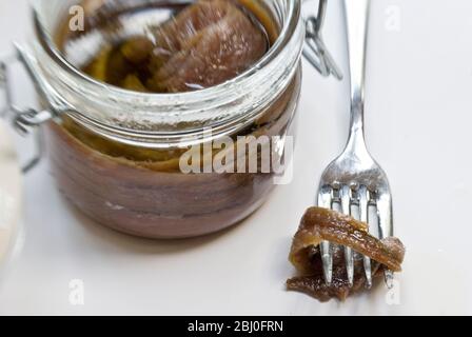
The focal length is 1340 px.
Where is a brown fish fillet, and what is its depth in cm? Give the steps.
Position in the image: (342, 236)
Edge pixels: (290, 256), (404, 250)
Size in pixels = sqrt((404 - 290)**2 + (256 - 250)**2) = 114 px
Real size ~ 3.7 cm
Distance from the camera = focal length * real size / size in pixels = 1340 * 3.7 / 114 = 43.5 cm
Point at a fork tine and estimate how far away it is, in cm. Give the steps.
Position in the image: (366, 220)
Edge pixels: (361, 185), (369, 288)
Size in pixels = sqrt((369 - 361)**2 + (288 - 185)**2) = 103 px
Real size ~ 3.4 cm
Distance from the camera = focal length * real size / size in pixels = 1340 * 3.4 / 103 = 44.2 cm
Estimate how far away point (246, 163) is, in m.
0.424
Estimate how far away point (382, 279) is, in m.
0.436
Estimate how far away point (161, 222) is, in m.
0.432
